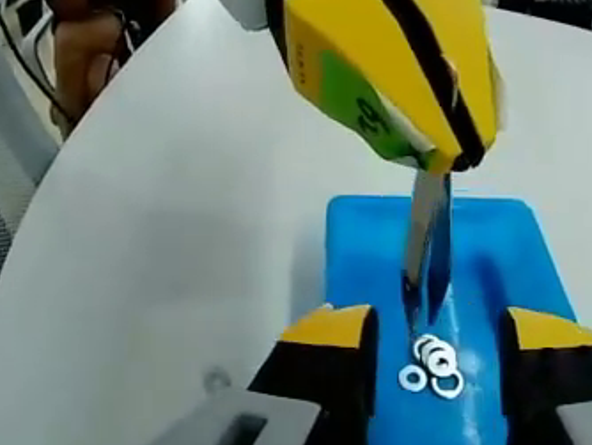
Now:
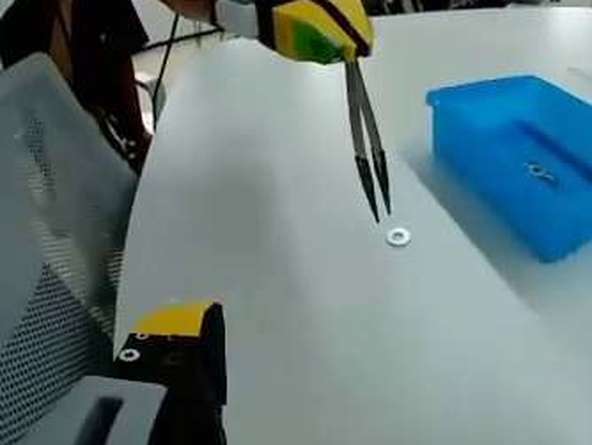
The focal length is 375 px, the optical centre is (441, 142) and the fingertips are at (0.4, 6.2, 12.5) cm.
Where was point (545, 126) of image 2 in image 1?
[510, 282]
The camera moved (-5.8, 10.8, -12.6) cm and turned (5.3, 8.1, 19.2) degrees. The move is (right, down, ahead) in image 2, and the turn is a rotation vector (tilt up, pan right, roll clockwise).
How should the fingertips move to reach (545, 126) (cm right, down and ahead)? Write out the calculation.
Same point in image 1: (510, 282)
Lens distortion: small
Corrected for the turn = (510, 282) rotated by (-5.3, -8.1, -19.2) degrees = (507, 296)
Parallax in y = 296 − 126 = 170 px
Pixels from centre = 296 − 142 = 154 px
Depth = (focal length × move down − pixels from centre × move ahead) / parallax = (375 × 10.8 − 154 × (-12.6)) / 170 = (4050 − (-1940.4)) / 170 = 5990.4 / 170 = 35.2 cm
Right of the camera ≈ 10.0 cm
Down from the camera ≈ -1.5 cm
From the fingertips = (right, down, depth) − fingertips = (10.0, -1.5, 35.2) − (0.4, 6.2, 12.5) = (9.6, -7.7, 22.7) cm
Between the fingers? no
